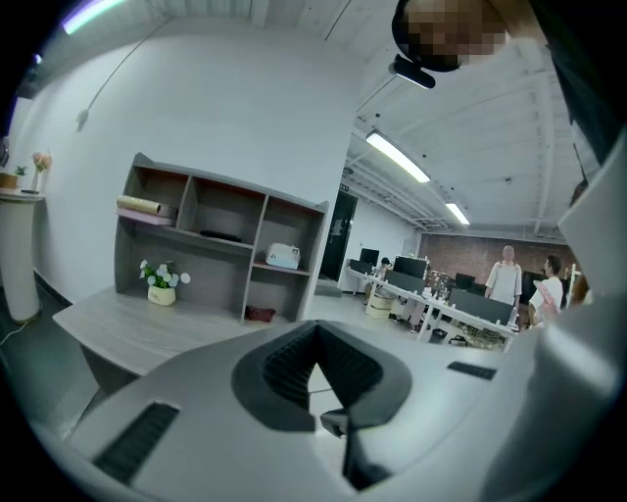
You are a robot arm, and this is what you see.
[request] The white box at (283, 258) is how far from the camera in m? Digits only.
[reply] 0.60
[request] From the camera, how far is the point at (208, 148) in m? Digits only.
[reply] 0.49
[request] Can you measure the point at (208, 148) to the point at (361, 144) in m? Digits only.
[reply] 2.23
